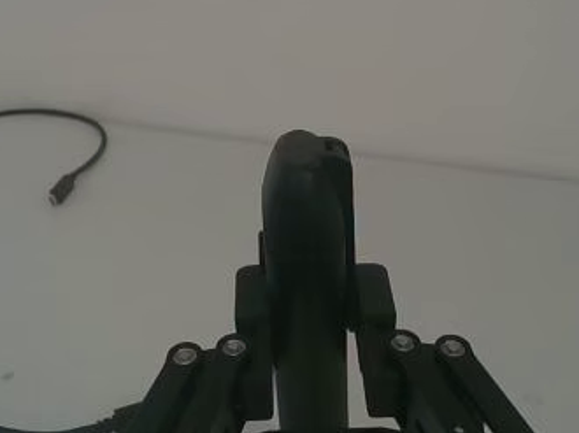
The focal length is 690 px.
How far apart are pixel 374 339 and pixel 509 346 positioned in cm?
25.8

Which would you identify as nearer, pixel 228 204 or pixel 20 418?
pixel 20 418

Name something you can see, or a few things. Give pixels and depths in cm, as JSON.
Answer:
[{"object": "black screwdriver", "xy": [307, 232], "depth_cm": 15.4}]

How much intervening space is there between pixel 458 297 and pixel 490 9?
22.7 centimetres

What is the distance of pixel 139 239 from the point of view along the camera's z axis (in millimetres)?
473

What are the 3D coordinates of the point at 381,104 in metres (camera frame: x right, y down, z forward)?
(0.077, -0.095, 0.576)

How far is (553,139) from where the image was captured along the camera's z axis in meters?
0.552

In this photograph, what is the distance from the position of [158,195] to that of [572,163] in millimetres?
331

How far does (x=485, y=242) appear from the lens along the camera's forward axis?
1.561 feet

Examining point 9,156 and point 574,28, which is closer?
point 574,28

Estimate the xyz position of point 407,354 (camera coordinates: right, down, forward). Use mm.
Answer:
(25, 29, 149)

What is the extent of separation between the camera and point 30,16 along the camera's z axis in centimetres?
61.7

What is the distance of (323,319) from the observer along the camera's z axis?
161mm

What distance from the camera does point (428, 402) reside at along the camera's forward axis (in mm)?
137

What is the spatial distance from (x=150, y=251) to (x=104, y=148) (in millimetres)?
165

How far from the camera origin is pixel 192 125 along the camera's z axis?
632 millimetres

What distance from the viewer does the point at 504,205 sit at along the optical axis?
51.8 centimetres

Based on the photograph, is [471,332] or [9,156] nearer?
[471,332]
